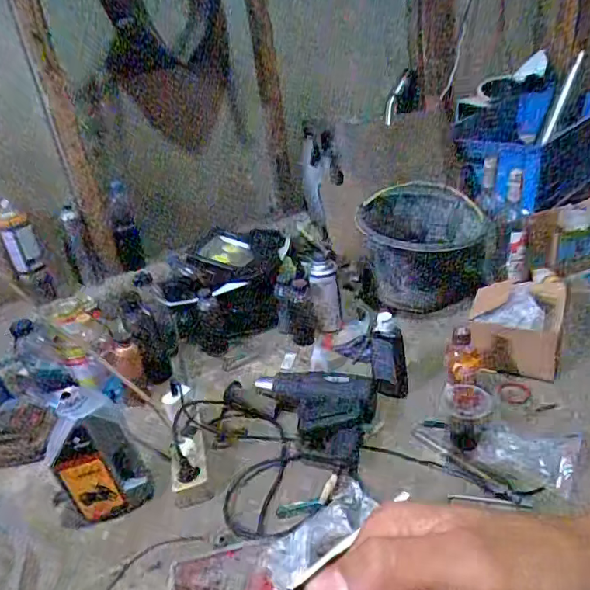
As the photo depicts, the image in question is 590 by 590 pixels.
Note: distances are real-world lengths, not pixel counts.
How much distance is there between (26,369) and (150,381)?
0.266 m

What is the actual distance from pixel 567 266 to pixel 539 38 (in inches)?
26.29

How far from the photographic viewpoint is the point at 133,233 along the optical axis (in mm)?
1297

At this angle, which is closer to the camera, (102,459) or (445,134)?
(102,459)

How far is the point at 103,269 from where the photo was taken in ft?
4.308

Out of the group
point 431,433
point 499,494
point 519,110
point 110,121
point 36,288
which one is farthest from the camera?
point 519,110

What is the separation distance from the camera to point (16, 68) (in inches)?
40.47

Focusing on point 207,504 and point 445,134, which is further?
point 445,134

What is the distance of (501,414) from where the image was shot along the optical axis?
821 millimetres

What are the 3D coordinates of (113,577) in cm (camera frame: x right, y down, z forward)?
(-25.5, 39.7, 69.7)

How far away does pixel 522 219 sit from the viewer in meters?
1.062

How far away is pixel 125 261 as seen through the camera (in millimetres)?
1313

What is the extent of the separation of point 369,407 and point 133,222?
0.792m

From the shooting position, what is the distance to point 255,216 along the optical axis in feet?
4.734

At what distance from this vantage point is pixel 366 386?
879 mm

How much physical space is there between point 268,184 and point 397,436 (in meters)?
0.743

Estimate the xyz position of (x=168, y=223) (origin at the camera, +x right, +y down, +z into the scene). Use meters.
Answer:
(-0.353, -0.198, 1.382)

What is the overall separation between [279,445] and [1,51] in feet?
3.137

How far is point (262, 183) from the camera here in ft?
4.220

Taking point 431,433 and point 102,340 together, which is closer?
point 431,433

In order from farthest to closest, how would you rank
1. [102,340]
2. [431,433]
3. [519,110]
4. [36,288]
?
[519,110] > [36,288] > [102,340] > [431,433]

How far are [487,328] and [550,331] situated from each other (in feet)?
0.386

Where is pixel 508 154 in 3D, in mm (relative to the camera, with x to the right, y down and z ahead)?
(503, -331, 1167)
